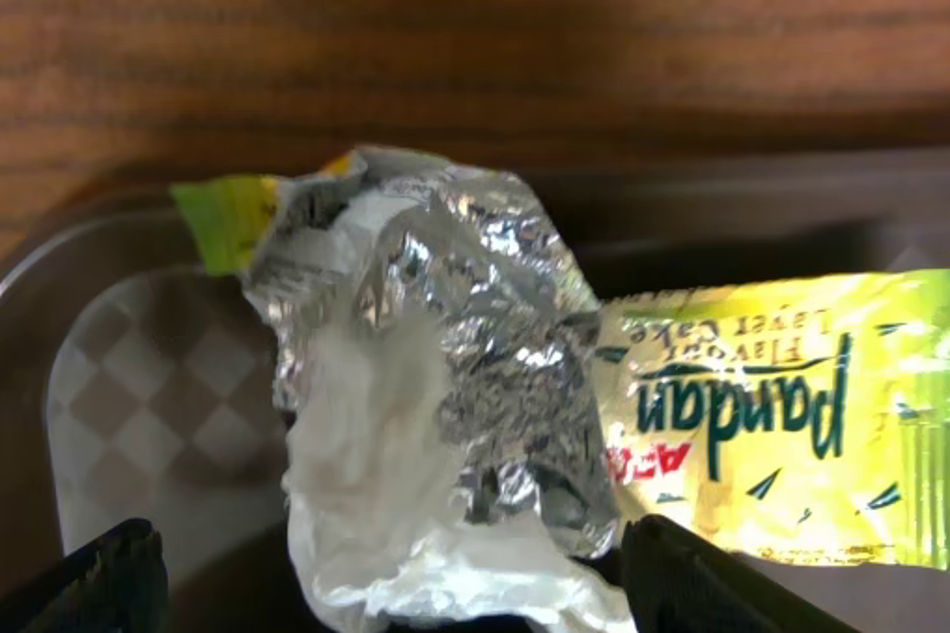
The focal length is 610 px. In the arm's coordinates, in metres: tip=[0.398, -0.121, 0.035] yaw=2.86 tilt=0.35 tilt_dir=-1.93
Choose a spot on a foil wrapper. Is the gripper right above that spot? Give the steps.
Foil wrapper: pixel (407, 232)
Going straight down, the gripper lands at: (382, 552)
Error right in the picture ≈ 0.004 m
Error up in the picture ≈ 0.049 m
Picture right, in the arm's axes = (cos(yaw), sin(yaw)) = (cos(2.86), sin(2.86)) = (-0.961, 0.278)
Picture up, in the arm's axes = (-sin(yaw), cos(yaw)) = (-0.278, -0.961)
Move = error right * picture right + error up * picture up = 0.004 * (-0.961, 0.278) + 0.049 * (-0.278, -0.961) = (-0.017, -0.046) m
New position = tip + move = (0.398, -0.121) + (-0.017, -0.046) = (0.381, -0.167) m
Distance to move = sqrt((-0.017)^2 + (-0.046)^2) = 0.049 m
Lined up (within 0.02 m)? 0.049 >= 0.02, so no
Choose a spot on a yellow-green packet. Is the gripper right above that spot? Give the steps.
Yellow-green packet: pixel (784, 394)
Going straight down, the gripper lands at: (382, 552)
Error right in the picture ≈ 0.080 m
Error up in the picture ≈ 0.020 m
Picture right, in the arm's axes = (cos(yaw), sin(yaw)) = (cos(2.86), sin(2.86)) = (-0.961, 0.278)
Picture up, in the arm's axes = (-sin(yaw), cos(yaw)) = (-0.278, -0.961)
Move = error right * picture right + error up * picture up = 0.080 * (-0.961, 0.278) + 0.020 * (-0.278, -0.961) = (-0.082, 0.003) m
New position = tip + move = (0.398, -0.121) + (-0.082, 0.003) = (0.316, -0.118) m
Distance to move = sqrt((-0.082)^2 + 0.003^2) = 0.082 m
Lined up (within 0.02 m)? 0.082 >= 0.02, so no
